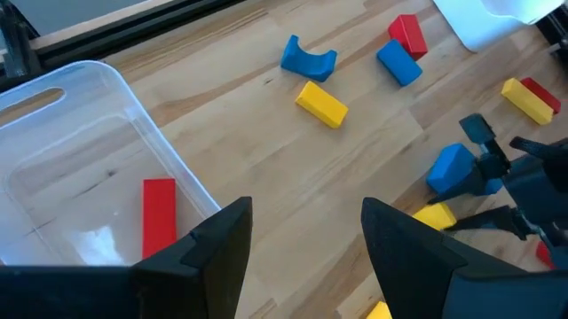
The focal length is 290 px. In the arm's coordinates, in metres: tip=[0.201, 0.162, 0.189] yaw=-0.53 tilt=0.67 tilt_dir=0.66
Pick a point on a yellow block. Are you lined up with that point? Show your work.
Yellow block: at (314, 100)
Spot straight below the gripper: (240, 230)
Offset right in the picture ≈ 0.080 m
Offset up in the picture ≈ 0.155 m
Picture right, in the arm's axes = (cos(yaw), sin(yaw)) = (cos(-0.53), sin(-0.53)) = (0.863, -0.506)
Picture up, in the arm's axes = (-sin(yaw), cos(yaw)) = (0.506, 0.863)
Move = offset right · picture right + offset up · picture up = 0.080 · (0.863, -0.506) + 0.155 · (0.506, 0.863) = (0.147, 0.093) m
Goal = tip + move = (0.201, 0.162) + (0.147, 0.093) = (0.348, 0.255) m
Distance to move = √(0.147² + 0.093²) = 0.174 m
Lined up (within 0.02 m)? 0.174 ≥ 0.02, so no
